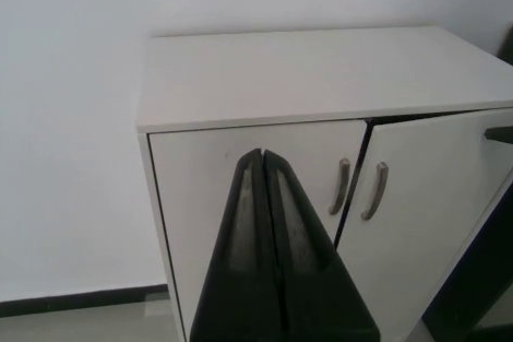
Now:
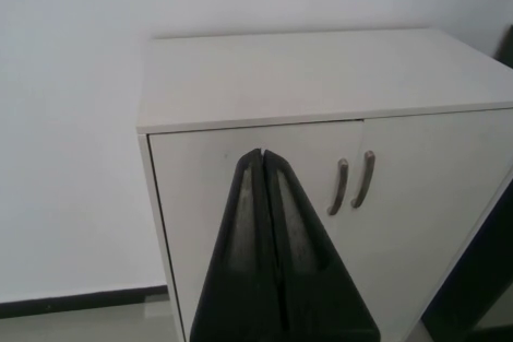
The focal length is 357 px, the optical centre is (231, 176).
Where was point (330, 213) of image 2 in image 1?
[331, 213]
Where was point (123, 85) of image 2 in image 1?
[123, 84]
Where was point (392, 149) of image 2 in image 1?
[394, 148]
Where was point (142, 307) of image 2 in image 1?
[142, 306]
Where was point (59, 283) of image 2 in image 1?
[59, 282]
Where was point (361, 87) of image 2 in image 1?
[363, 86]
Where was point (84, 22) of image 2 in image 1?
[84, 20]
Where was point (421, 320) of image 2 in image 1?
[422, 320]
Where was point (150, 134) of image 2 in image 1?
[150, 134]
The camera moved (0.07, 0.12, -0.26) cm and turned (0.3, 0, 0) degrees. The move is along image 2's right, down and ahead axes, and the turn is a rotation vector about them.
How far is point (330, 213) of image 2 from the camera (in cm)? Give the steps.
In image 1: (331, 213)
Lens distortion: small
With the camera's turn undone = (331, 213) rotated by (-0.3, 0, 0) degrees = (331, 215)
Shift in y = 215 − 213 = 2 px, too small to triangulate
Estimated depth ≈ 46.6 cm
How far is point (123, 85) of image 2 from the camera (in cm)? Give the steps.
In image 1: (123, 84)
Lens distortion: small
With the camera's turn undone = (123, 84) rotated by (-0.3, 0, 0) degrees = (123, 86)
Shift in y = 86 − 85 = 1 px, too small to triangulate
Estimated depth ≈ 61.9 cm
